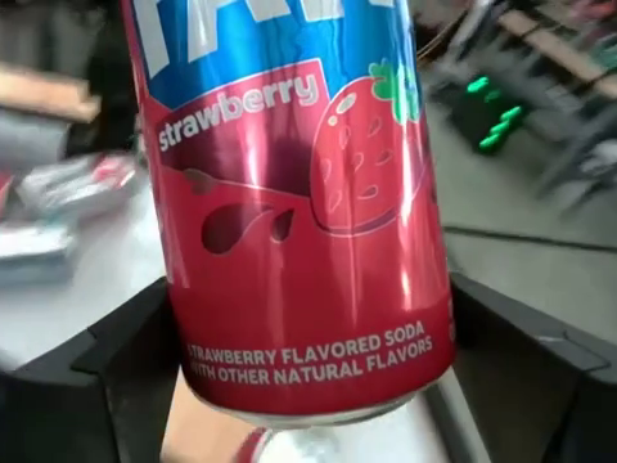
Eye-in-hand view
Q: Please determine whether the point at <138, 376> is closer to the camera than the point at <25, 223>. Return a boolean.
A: true
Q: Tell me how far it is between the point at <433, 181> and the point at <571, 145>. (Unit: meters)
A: 3.456
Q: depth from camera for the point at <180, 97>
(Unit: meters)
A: 0.076
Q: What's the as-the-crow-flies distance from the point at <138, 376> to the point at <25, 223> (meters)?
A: 0.444
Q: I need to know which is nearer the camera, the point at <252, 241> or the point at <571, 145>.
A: point at <252, 241>
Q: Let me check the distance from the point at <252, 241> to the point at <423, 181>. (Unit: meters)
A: 0.036
